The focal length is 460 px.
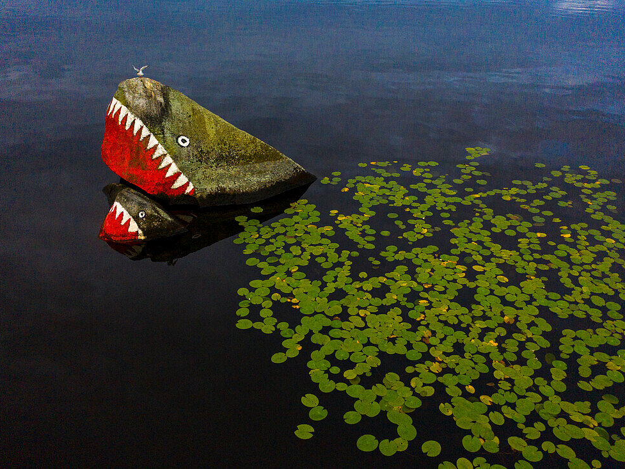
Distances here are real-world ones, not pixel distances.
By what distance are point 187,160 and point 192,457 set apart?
4.56 m

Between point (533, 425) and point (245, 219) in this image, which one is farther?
point (245, 219)

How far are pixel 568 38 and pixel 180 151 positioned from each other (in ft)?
68.1

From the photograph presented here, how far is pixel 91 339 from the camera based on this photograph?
4.89 m

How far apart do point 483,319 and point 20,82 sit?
14545 millimetres

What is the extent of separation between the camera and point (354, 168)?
874 centimetres

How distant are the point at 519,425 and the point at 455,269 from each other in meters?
2.25

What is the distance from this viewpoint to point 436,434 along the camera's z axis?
3.89m

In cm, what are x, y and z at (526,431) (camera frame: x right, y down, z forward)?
(183, 169, 390)

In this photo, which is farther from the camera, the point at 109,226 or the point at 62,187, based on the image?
the point at 62,187

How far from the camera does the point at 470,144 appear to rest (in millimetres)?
9832

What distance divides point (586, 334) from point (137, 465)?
4.60 meters

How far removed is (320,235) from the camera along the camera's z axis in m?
6.59

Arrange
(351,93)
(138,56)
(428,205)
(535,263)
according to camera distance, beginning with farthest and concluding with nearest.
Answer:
(138,56) → (351,93) → (428,205) → (535,263)

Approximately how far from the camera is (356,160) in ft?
29.8

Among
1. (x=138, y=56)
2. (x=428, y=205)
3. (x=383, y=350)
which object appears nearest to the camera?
(x=383, y=350)

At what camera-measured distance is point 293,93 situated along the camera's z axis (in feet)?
42.9

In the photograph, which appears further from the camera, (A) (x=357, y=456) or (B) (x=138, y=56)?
(B) (x=138, y=56)

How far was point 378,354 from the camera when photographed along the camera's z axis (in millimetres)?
4631

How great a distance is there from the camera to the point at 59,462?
3.67 m

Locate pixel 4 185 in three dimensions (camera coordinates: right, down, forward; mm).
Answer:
(-5365, -859, 7968)

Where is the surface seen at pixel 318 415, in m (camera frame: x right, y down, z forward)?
(0.06, 1.61, 4.05)

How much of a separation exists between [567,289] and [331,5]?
27.6 meters
